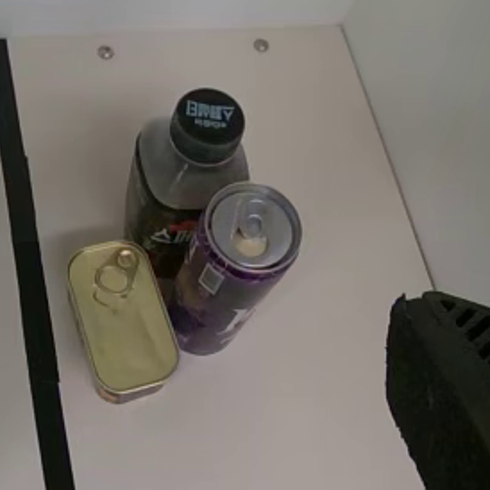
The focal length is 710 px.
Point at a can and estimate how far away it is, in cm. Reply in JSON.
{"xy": [247, 235], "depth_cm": 37.9}
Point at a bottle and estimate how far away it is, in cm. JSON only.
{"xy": [188, 154], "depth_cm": 39.3}
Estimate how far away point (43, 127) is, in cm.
55.5
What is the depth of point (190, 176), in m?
0.40
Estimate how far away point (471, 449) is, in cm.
8.2
